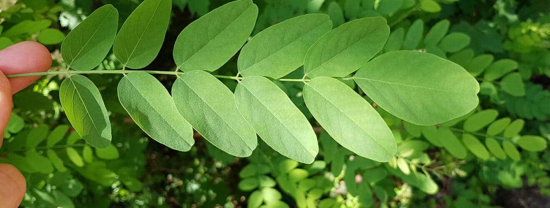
Operator: Check: the green plant stem at (147, 72) nearer than 40 centimetres to camera? (Y/N)
Robot: Y
Operator: Give me the direct distance from point (329, 37) to the green plant stem at (147, 72). Give it in cm. Round it. Say it as you would aloud.
Robot: Eight centimetres
Operator: depth of the green leaflet at (418, 87)
Give it in cm. Round it. Say it as you would aloud.
Robot: Eighteen centimetres
Operator: Range to point (242, 122)? Give it in cm. Round it. Say it as you would aloud.
Robot: Nineteen centimetres
Operator: From this vantage point, how far off is point (132, 101)? Give it in cm. Round it. Say it as you would aloud.
Robot: Nineteen centimetres
